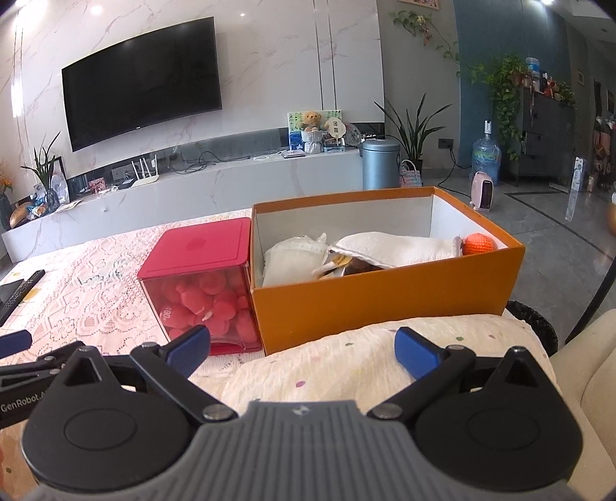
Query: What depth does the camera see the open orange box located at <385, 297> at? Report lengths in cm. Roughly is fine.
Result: around 23 cm
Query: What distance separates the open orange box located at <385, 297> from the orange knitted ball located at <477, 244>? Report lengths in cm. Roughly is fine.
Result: around 15 cm
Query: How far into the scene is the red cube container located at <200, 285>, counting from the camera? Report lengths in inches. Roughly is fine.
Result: around 10 in
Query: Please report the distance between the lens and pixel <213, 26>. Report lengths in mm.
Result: around 1302 mm
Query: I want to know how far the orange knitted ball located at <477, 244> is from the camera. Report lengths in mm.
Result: around 288 mm
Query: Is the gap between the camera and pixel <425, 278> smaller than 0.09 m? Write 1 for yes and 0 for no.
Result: 0
